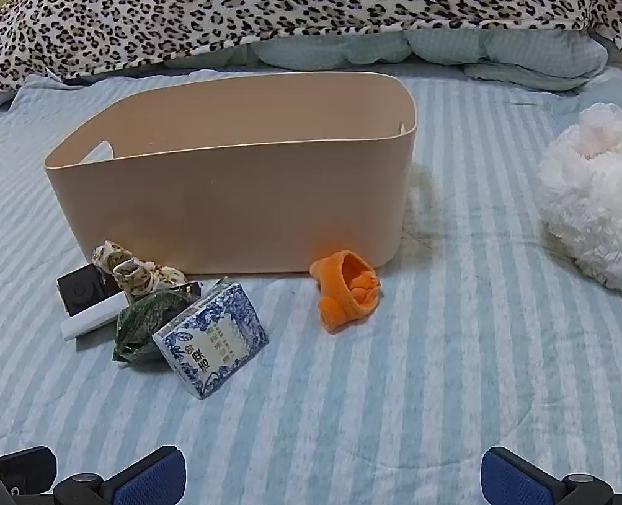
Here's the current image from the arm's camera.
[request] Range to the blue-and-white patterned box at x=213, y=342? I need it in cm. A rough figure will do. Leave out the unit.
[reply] 28
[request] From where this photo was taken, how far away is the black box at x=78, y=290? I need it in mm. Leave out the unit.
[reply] 320
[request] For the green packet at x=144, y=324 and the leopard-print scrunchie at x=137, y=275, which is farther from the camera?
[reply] leopard-print scrunchie
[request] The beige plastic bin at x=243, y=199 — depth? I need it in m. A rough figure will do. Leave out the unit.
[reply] 0.32
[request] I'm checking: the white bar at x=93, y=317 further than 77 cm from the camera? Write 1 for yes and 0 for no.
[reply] 0
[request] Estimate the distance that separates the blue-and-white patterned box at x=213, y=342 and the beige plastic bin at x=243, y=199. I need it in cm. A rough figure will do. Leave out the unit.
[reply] 10
